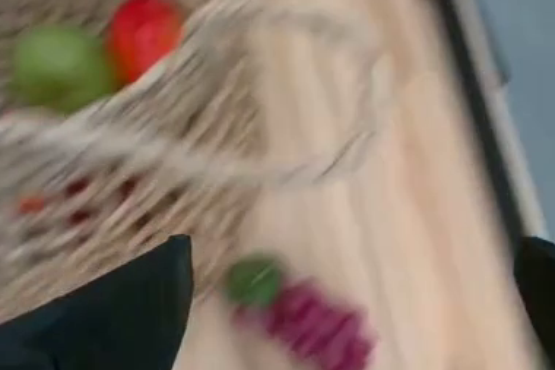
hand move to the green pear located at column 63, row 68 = Left by 18.8 cm, up by 0.8 cm, forward by 23.4 cm.
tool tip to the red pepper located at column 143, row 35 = 29.7 cm.
